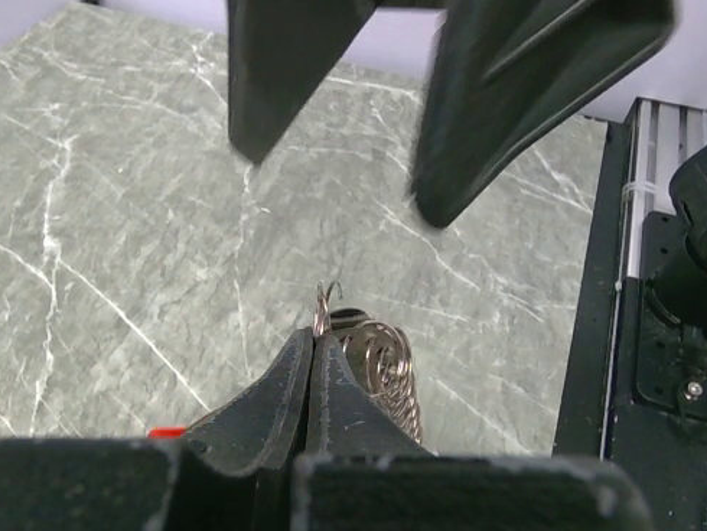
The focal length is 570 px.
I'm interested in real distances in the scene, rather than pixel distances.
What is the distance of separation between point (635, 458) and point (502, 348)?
0.11 meters

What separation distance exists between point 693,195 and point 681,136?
27.8 cm

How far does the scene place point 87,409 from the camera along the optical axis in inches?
15.07

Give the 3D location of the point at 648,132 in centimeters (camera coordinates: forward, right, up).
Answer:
(60.3, 31.2, 14.1)

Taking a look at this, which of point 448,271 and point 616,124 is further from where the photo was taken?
point 616,124

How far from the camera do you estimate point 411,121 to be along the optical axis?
1.984 ft

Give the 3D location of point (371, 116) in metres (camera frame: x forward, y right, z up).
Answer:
(0.610, 0.019, 0.160)

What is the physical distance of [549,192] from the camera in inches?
21.28

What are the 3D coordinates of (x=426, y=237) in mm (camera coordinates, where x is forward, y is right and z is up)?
(497, 64, 24)

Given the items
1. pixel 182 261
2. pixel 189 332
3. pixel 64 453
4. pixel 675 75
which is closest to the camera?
pixel 64 453

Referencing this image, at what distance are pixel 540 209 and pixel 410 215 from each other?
0.398 ft

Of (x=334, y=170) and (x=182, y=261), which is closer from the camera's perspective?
(x=182, y=261)

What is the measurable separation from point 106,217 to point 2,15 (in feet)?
1.21

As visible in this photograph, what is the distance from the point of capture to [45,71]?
64.7 cm

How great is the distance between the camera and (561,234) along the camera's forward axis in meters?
0.51

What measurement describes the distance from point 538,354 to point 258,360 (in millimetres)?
209

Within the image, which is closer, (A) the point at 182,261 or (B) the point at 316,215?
(A) the point at 182,261

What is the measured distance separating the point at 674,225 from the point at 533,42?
17.70 inches

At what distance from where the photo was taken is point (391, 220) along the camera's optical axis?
51.0 centimetres

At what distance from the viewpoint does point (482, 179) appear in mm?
139

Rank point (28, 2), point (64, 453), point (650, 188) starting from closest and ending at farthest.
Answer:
point (64, 453)
point (650, 188)
point (28, 2)

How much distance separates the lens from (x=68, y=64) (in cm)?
65.8

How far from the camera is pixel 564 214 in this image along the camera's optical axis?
52.2cm
